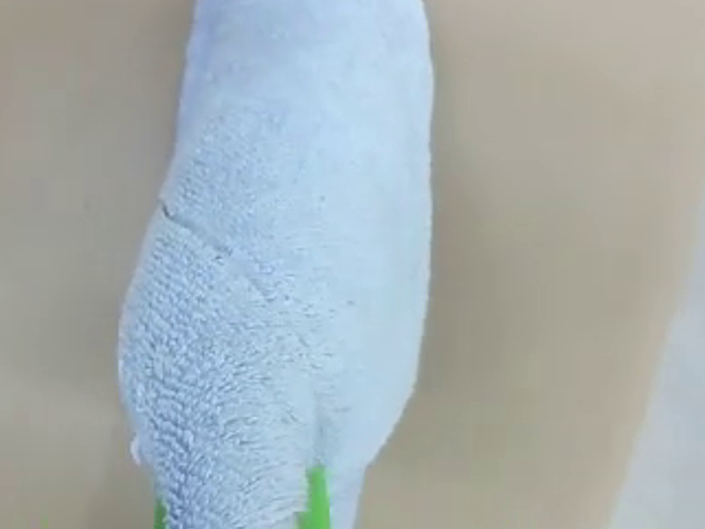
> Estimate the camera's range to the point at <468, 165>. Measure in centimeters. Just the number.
28.5
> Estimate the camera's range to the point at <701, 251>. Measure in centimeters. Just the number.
126.6
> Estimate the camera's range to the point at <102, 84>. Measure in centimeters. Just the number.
27.0
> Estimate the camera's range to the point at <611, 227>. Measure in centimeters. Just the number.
29.3
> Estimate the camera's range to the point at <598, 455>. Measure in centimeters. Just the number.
30.4
